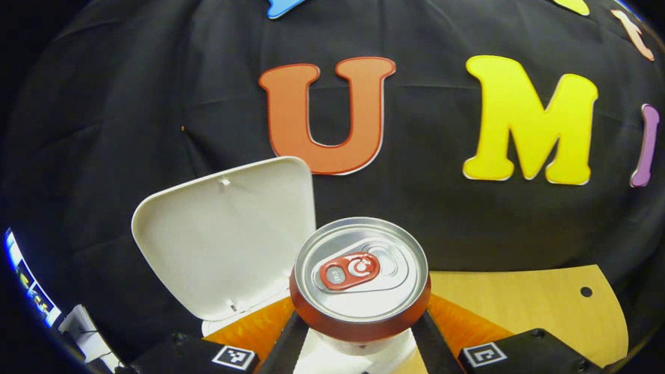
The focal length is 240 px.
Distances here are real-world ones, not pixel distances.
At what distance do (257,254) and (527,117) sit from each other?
0.522 metres

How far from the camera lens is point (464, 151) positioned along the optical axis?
40.4cm

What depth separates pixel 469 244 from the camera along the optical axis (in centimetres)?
46.5

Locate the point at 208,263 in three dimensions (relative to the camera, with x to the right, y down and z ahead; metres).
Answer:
(-0.119, 0.079, 0.193)

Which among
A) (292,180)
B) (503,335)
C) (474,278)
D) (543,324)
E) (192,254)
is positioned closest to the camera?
(503,335)

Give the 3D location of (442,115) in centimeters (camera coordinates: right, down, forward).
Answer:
(20.3, -15.7, 39.9)

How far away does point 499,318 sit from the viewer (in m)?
0.366

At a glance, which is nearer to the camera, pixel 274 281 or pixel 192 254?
pixel 192 254

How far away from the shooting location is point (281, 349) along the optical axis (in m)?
0.079

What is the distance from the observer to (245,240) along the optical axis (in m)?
0.215

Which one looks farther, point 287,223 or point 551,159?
point 551,159

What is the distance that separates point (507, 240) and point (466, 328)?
0.493 metres

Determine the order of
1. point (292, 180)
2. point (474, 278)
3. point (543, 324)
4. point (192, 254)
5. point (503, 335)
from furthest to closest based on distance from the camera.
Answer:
point (474, 278) → point (543, 324) → point (292, 180) → point (192, 254) → point (503, 335)

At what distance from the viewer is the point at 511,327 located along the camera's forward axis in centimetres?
33.0

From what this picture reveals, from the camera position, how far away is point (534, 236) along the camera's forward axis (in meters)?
0.399

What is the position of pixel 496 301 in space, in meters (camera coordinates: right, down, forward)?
(0.394, 0.320, 0.419)

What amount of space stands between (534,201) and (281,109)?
1.978 feet

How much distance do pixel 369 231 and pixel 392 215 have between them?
0.400 metres

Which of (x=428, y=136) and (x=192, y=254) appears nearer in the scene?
(x=192, y=254)

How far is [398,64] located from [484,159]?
10.61 inches

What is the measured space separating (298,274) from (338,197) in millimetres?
420

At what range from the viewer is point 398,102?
42.1 centimetres

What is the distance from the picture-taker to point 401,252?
10.3 cm
